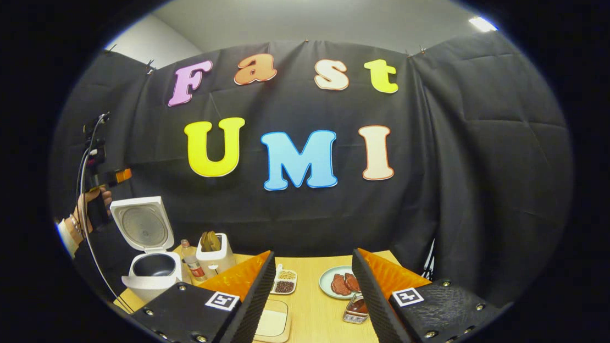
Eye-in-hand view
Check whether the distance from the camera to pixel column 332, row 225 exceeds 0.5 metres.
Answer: yep
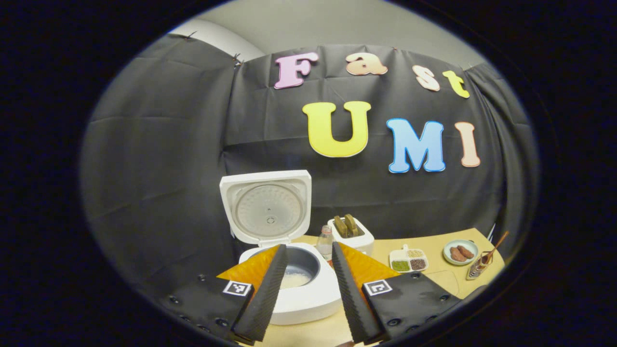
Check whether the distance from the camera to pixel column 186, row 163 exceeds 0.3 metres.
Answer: yep
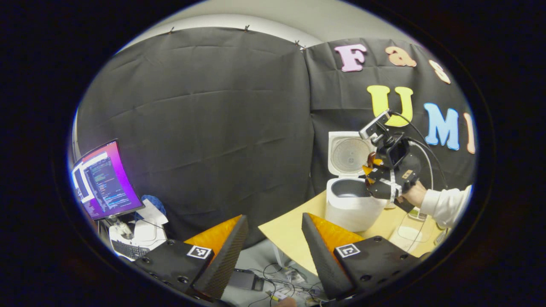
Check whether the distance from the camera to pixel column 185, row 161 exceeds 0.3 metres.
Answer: yep
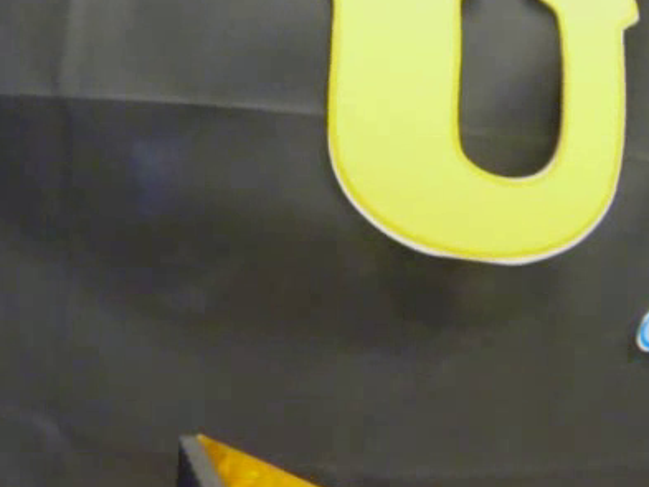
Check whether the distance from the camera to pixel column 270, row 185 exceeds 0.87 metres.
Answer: nope
